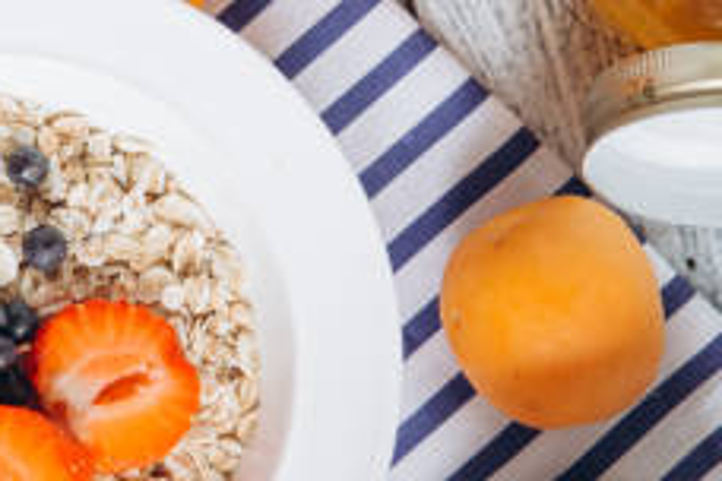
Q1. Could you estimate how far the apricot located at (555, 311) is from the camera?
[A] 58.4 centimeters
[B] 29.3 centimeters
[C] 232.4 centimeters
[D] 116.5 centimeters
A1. [A]

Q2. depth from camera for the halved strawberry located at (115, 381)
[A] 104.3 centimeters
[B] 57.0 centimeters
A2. [B]

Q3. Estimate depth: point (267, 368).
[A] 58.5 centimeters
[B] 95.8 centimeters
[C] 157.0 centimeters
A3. [A]

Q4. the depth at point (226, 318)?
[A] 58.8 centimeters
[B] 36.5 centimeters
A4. [A]

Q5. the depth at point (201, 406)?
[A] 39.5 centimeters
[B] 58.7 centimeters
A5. [B]

